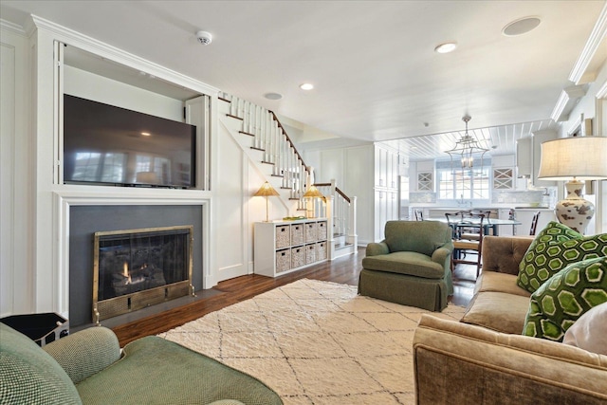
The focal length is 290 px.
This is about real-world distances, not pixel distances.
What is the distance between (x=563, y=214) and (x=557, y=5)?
1.58 metres

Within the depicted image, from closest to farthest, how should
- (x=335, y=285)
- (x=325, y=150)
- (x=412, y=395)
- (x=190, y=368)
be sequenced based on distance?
1. (x=190, y=368)
2. (x=412, y=395)
3. (x=335, y=285)
4. (x=325, y=150)

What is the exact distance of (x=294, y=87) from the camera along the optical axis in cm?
367

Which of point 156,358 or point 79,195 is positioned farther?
point 79,195

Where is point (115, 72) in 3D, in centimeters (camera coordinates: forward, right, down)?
(304, -195, -135)

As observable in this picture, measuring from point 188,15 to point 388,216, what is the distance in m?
6.64

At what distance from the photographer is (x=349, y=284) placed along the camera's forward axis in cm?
388

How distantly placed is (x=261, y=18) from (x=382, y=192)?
585cm

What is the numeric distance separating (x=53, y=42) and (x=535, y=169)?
25.0 feet

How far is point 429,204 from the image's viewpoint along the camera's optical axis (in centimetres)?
1020

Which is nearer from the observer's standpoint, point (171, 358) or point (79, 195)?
point (171, 358)

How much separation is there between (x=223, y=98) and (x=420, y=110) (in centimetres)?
295

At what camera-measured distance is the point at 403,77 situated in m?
3.35

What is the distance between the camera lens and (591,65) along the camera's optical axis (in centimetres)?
276

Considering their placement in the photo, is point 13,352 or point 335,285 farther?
point 335,285

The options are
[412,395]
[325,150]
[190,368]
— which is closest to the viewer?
[190,368]

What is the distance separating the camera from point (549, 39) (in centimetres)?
254

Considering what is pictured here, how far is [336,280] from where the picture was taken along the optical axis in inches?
160

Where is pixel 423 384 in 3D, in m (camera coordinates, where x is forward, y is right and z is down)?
(0.83, 0.34, 0.51)

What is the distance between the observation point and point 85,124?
2.64 m

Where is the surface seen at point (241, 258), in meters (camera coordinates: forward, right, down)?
(4.30, -0.91, 0.82)

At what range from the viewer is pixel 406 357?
203 cm

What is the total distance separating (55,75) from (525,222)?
871 cm
